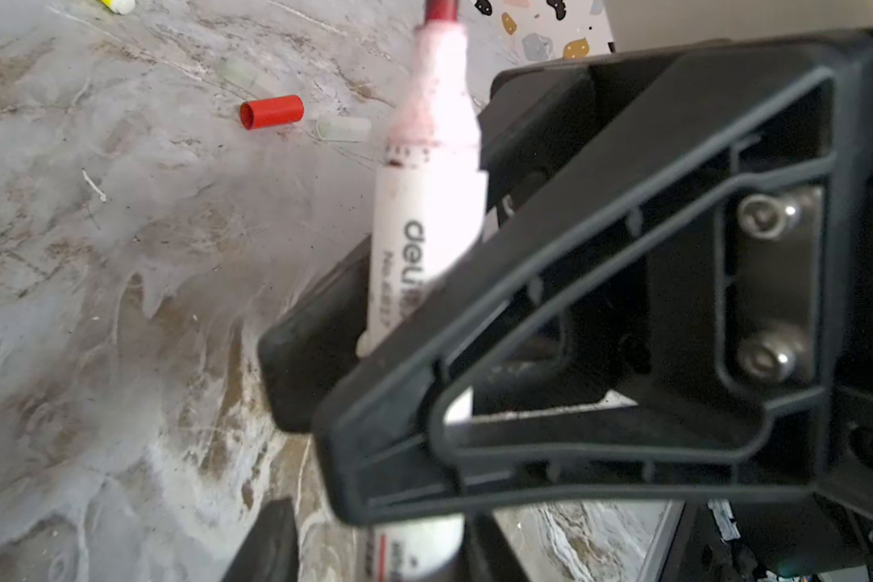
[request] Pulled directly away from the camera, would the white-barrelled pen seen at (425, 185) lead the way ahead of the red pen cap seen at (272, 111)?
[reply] no
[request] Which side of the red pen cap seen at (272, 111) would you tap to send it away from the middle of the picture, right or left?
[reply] right
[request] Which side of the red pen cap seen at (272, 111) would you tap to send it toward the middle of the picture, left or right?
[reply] left
